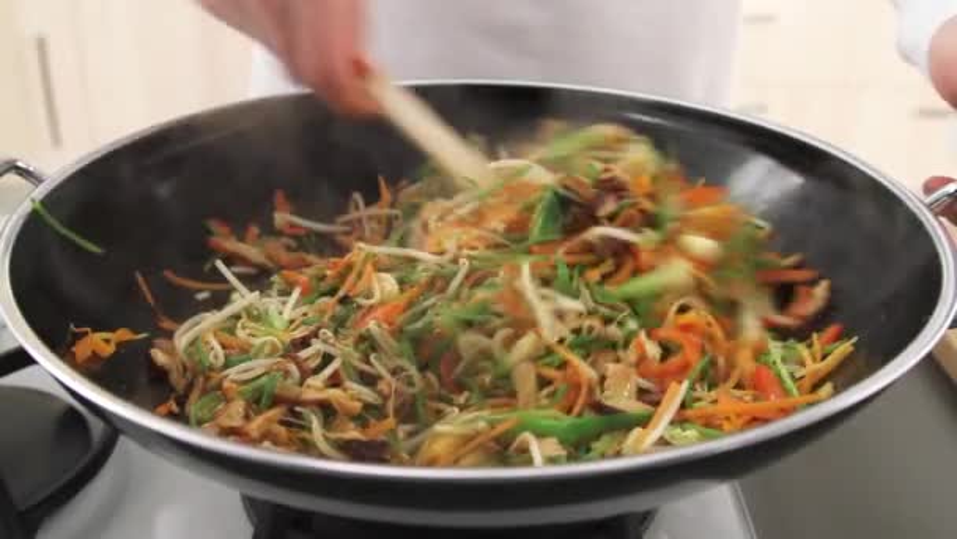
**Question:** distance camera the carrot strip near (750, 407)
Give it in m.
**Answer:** About 0.548m.

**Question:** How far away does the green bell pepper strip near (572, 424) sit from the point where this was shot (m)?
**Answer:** Maybe 0.532m.

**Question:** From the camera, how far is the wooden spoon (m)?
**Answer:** Approximately 0.613m.

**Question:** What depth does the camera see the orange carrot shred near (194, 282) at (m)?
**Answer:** 0.655m from the camera.

